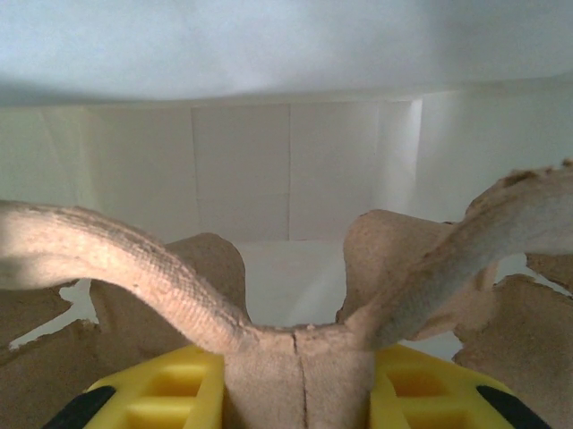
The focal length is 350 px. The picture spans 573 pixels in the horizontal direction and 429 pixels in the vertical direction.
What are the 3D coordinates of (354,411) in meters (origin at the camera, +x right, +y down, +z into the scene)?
(0.012, 0.036, 0.064)

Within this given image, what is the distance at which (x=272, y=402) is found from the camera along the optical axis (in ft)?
0.208

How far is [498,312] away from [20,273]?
0.134 m

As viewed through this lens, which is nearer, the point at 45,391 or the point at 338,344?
the point at 338,344

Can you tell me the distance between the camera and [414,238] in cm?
7.9

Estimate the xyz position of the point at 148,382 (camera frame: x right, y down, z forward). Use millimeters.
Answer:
(-26, 31, 66)

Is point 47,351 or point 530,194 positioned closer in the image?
point 530,194

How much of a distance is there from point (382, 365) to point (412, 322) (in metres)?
0.011

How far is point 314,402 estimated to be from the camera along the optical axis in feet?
0.206

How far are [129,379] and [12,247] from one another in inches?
1.35

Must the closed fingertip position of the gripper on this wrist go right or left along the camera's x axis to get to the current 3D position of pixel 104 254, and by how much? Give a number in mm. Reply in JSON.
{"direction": "left", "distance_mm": 37}

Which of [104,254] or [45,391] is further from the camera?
[45,391]

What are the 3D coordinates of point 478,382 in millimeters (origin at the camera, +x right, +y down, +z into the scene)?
(34, 30, 63)

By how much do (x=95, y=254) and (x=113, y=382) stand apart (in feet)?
0.080

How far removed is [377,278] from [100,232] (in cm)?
5.9

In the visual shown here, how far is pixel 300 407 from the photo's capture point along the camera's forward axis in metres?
0.063

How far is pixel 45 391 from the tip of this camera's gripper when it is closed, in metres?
0.071

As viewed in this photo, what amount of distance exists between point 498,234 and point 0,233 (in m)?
0.094

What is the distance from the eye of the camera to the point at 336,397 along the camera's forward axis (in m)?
0.063

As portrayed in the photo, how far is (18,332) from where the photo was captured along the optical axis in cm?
9.4

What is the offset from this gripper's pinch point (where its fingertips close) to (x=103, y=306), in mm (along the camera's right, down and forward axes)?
(-54, -10, 6)

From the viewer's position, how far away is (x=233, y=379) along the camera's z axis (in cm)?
6.5

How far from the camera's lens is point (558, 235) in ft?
0.236

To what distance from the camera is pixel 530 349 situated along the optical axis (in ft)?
0.352
